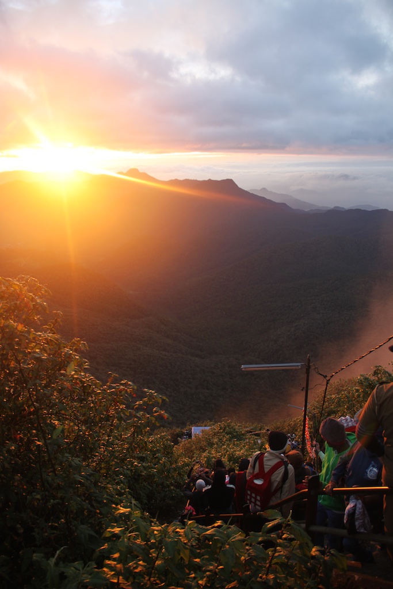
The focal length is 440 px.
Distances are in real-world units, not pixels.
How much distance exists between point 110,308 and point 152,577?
43.9 meters

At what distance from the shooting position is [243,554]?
2.75 m

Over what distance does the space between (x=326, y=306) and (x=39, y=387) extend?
5271 cm

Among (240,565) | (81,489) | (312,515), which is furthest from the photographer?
(81,489)

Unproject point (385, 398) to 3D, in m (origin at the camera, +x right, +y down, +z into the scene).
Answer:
(1.48, 0.82, 3.42)

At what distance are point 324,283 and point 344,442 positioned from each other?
6364cm

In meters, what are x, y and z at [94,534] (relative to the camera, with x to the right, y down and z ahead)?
(-0.77, 1.82, 3.29)

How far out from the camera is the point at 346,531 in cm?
324

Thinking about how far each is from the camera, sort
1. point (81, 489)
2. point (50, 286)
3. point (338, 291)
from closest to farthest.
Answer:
point (81, 489) < point (50, 286) < point (338, 291)

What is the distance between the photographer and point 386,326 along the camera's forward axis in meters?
47.6

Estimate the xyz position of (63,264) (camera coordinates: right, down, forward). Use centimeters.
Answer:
(-1661, -378, 5444)

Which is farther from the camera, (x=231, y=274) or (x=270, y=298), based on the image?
(x=231, y=274)

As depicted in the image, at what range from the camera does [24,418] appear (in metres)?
3.81

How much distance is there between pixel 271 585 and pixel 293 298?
5872 centimetres

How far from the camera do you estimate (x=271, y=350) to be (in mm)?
43094

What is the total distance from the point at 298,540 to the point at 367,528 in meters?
1.14

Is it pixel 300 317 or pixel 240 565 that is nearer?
pixel 240 565

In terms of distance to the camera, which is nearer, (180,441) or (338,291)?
(180,441)

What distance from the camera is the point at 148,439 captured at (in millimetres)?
7578

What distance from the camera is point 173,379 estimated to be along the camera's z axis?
3262 centimetres

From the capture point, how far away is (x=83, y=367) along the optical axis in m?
4.38

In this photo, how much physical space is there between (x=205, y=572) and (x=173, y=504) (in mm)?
6935

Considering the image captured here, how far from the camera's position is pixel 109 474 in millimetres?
5195
